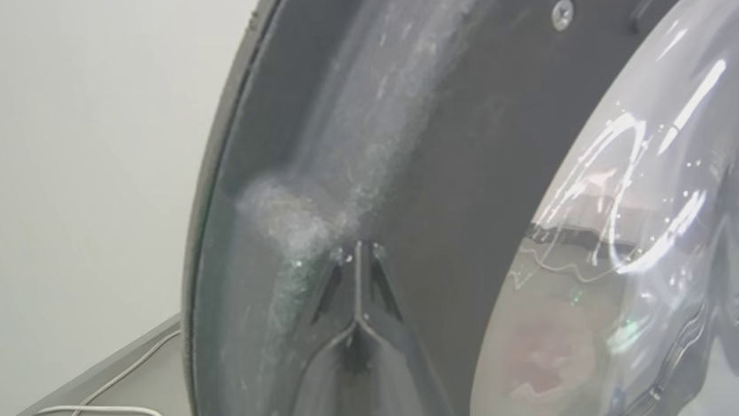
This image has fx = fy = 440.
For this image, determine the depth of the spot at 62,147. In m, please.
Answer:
0.600 m
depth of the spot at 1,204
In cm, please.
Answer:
57.6 cm
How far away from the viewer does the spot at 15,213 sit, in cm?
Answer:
59.2 cm
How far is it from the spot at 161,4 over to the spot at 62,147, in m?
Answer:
0.242 m
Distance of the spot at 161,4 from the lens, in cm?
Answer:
61.7 cm
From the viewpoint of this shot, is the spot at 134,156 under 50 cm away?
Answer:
no
